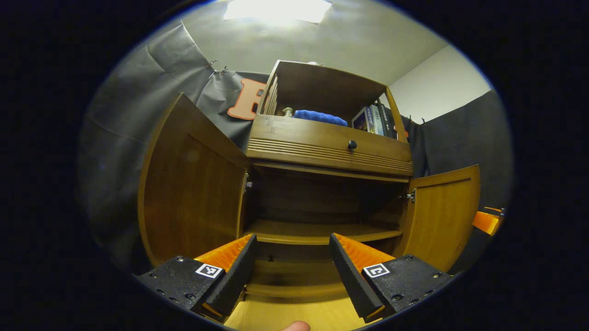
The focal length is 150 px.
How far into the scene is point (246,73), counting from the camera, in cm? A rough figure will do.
77 cm.
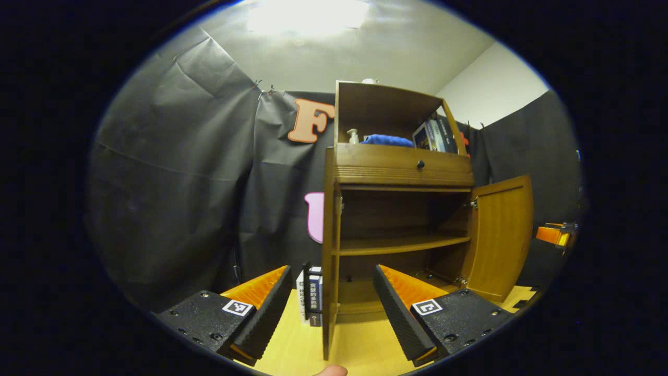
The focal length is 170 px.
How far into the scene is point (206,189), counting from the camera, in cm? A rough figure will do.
45 cm.
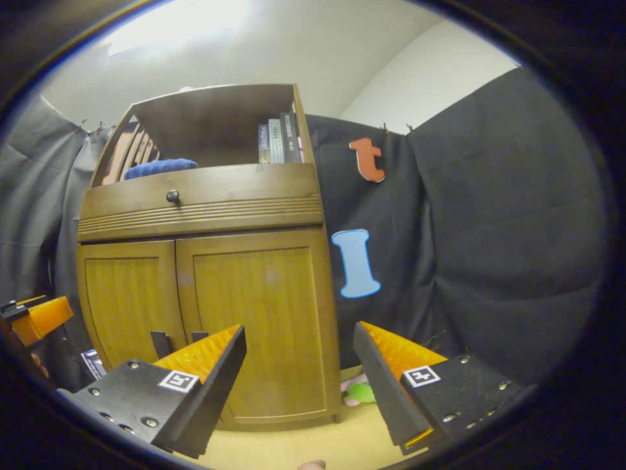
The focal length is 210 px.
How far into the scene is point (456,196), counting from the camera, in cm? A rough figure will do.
84 cm.
